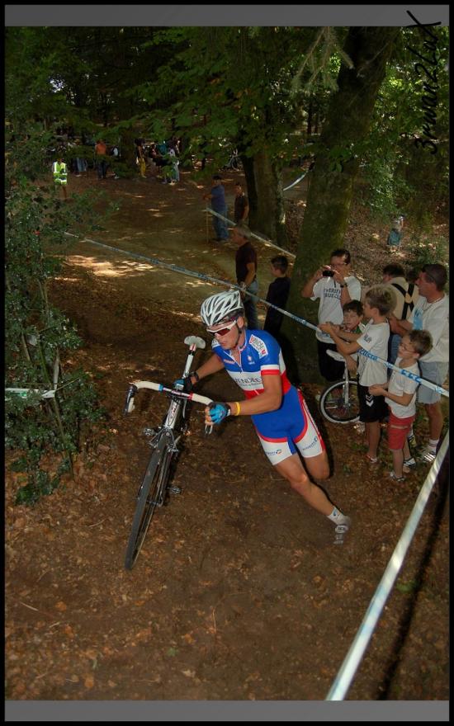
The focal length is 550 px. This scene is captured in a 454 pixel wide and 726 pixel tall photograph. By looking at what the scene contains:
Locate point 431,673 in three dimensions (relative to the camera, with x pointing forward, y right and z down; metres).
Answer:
(4.42, 1.65, 2.50)

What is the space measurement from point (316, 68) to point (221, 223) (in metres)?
11.7

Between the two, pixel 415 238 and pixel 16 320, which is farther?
pixel 415 238

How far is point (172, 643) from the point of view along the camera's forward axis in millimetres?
4371

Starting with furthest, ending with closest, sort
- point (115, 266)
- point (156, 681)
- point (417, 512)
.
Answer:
point (115, 266), point (156, 681), point (417, 512)

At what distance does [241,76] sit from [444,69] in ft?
10.8

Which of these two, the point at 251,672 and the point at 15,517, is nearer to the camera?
the point at 251,672

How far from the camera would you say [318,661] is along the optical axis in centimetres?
438

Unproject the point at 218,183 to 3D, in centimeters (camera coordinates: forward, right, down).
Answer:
(1580, -25, -517)

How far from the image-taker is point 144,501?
4.78 metres

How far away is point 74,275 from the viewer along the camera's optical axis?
11867 millimetres

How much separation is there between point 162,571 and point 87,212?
138 inches

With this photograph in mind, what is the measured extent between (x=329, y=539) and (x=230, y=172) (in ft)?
82.3

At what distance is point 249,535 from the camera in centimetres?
548

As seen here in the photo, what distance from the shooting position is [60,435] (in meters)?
5.54

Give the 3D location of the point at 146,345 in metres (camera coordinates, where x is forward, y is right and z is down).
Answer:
(8.66, -1.27, -0.28)

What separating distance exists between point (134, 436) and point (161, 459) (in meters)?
1.43

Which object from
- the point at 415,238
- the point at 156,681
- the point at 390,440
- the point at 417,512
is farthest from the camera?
the point at 415,238

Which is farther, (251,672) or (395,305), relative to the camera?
(395,305)

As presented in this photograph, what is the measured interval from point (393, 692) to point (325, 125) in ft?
21.9

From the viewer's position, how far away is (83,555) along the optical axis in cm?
496

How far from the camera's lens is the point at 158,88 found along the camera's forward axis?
847cm

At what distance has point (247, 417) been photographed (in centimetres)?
730
